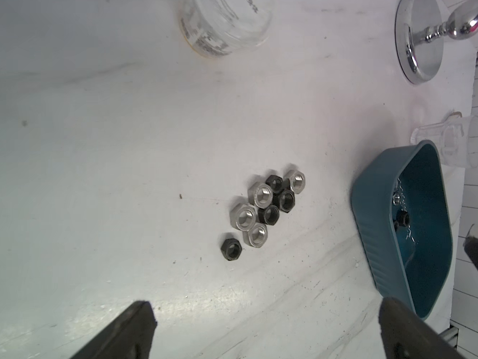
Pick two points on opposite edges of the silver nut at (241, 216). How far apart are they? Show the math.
True size ≈ 2.8 cm
Edges: (230, 214), (256, 219)
Apparent size = √((256 - 230)² + (219 - 214)²) = 26 px
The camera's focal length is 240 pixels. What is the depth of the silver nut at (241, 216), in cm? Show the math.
Distance from the camera = focal length · true size / apparent size = 240 · 2.8 / 26 = 25.8 cm
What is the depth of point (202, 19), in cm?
16.3
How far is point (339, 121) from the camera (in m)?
0.34
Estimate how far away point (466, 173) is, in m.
0.69
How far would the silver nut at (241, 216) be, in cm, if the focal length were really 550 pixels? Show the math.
Distance from the camera = focal length · true size / apparent size = 550 · 2.8 / 26 = 59.2 cm
